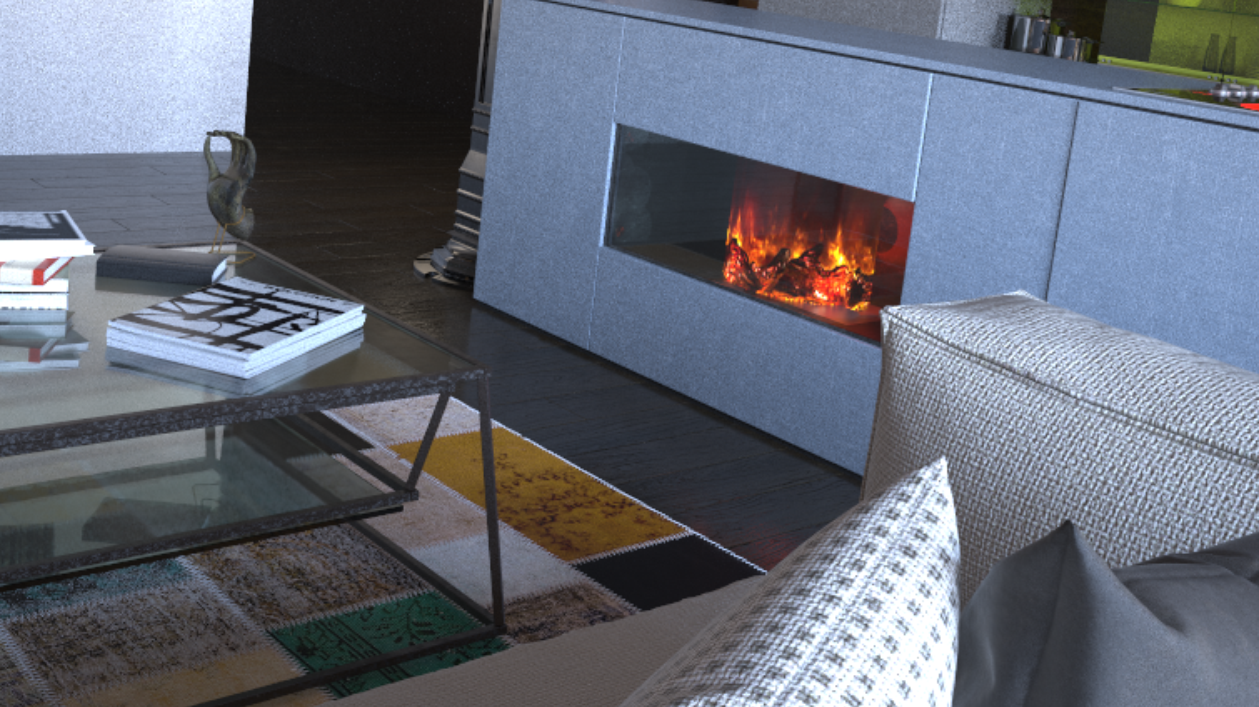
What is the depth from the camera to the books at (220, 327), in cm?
207.2
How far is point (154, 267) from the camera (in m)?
2.34
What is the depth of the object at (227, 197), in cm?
246.9
